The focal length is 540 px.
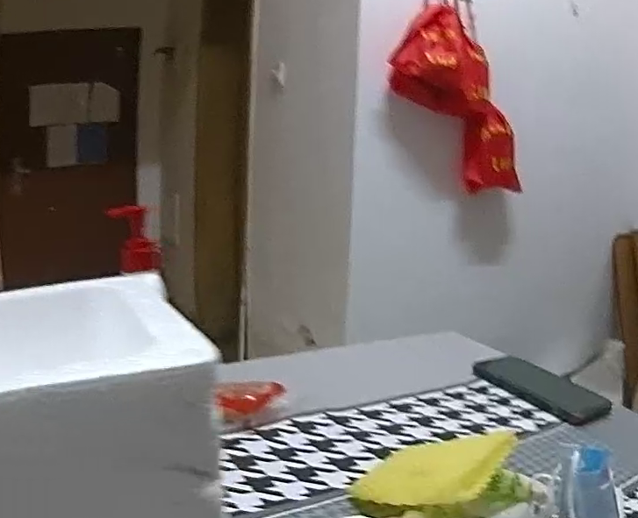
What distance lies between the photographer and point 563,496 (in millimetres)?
261

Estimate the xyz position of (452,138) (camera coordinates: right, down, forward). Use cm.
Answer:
(41.1, -39.0, 163.7)

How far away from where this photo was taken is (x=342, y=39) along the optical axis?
152.6cm

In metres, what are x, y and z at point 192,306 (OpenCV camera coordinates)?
(-0.729, 0.262, 3.066)

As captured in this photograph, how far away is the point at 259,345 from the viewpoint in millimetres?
2206

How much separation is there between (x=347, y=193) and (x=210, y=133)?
152.2cm

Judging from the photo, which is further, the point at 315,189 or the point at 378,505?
the point at 315,189

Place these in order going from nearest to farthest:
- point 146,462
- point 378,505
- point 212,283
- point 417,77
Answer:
1. point 146,462
2. point 378,505
3. point 417,77
4. point 212,283

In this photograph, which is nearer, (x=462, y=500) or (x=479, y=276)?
(x=462, y=500)

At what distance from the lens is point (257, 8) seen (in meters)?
2.091

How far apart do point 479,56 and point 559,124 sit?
1.774 feet

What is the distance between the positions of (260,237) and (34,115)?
2.310m

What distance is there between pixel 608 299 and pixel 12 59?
3.880 m

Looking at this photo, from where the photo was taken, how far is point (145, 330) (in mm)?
216

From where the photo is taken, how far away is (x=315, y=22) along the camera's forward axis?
1669 mm

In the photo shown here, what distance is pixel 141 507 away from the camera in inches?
6.81

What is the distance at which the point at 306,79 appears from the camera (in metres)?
1.736

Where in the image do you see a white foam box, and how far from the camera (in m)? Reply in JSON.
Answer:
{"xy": [3, 466], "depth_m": 0.145}
